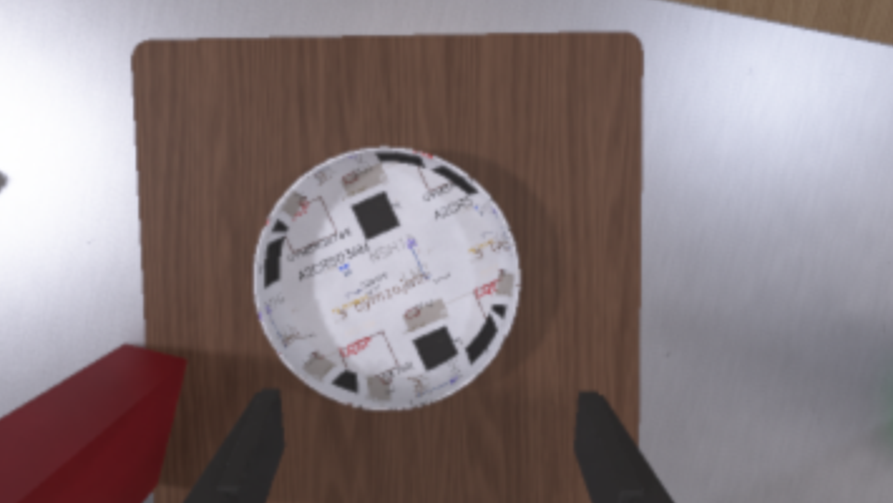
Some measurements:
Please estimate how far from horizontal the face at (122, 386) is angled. 90 deg
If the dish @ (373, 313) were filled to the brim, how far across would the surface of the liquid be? 126 mm
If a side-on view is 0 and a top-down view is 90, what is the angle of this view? 81 deg
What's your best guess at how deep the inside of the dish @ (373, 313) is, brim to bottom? 25 mm
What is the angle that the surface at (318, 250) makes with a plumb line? 90 deg
